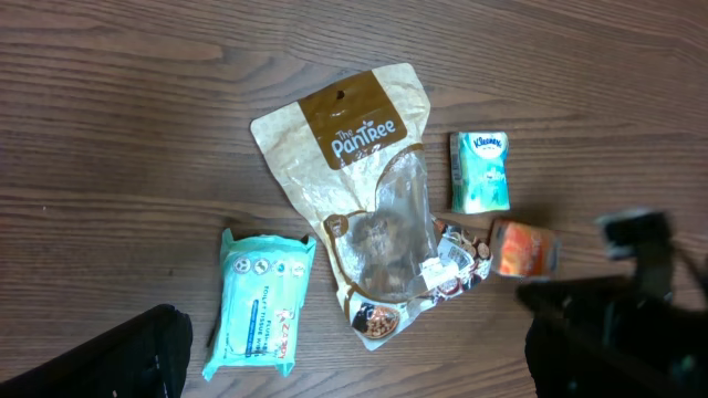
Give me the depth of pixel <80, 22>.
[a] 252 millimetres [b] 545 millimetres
[a]
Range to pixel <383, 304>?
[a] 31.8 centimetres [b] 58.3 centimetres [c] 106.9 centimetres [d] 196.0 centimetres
[a]
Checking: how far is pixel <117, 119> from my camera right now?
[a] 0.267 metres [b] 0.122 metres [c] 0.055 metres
[a]
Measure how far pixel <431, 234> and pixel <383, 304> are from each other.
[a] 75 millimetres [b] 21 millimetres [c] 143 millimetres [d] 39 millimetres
[a]
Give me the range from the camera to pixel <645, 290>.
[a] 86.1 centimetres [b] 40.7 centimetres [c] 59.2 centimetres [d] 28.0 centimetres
[d]
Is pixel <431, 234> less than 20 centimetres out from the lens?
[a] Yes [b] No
[b]
